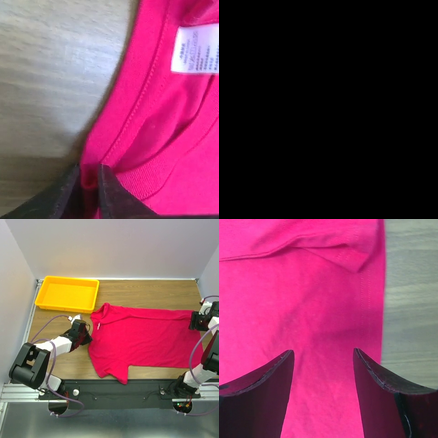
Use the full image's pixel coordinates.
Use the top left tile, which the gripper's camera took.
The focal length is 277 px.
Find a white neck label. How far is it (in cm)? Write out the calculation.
Position in the image: (214, 48)
Edges: (214, 74), (216, 24)
Size in pixels = sqrt((216 - 214)^2 + (74 - 24)^2) = 50 px
True size: about 2.5 cm
Distance = focal length * true size / size in pixels = 277 * 2.5 / 50 = 13.8 cm
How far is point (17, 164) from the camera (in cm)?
13.7
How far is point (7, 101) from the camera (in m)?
0.127
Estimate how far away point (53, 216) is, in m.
0.080
